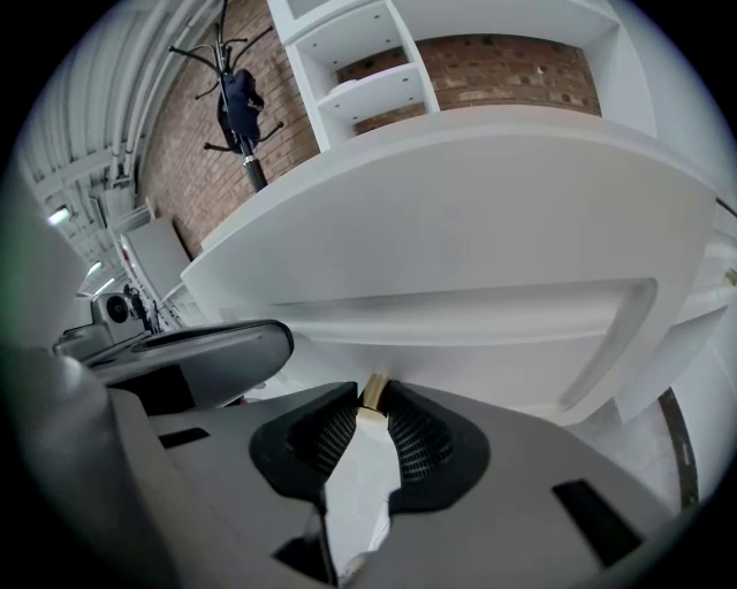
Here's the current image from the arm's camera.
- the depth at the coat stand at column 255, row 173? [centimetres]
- Estimated at 43.1 centimetres.
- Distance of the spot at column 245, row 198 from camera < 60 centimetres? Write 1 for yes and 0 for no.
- 0
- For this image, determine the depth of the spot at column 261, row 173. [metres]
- The camera is 0.447 metres from the spot at column 261, row 173.
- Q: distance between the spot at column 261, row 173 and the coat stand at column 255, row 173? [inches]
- I'd say 0.9 inches.
